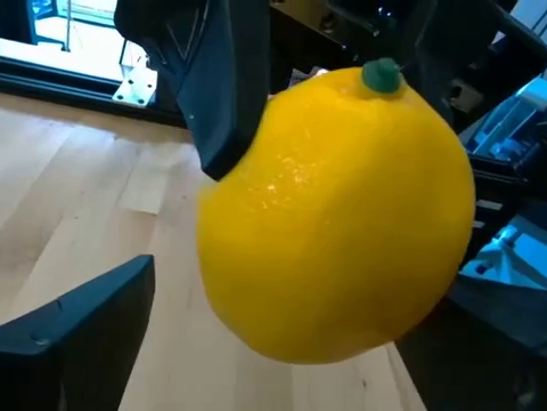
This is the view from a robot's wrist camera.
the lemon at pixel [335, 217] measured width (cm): 6
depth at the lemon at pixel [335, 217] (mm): 61
